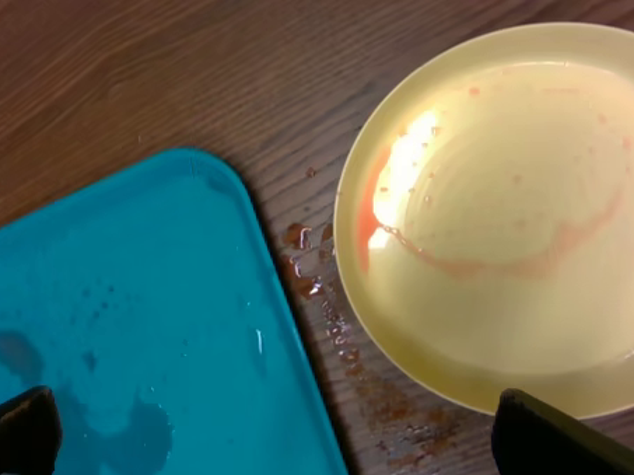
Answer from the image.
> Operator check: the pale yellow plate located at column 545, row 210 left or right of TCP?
right
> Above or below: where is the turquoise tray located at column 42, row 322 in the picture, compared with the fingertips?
above
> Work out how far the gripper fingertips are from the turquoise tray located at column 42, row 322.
~28.5 centimeters
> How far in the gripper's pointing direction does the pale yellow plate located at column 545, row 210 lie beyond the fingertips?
~14.3 centimeters
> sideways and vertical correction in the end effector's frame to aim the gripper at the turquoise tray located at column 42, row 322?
left by 16.8 centimeters, down by 11.1 centimeters
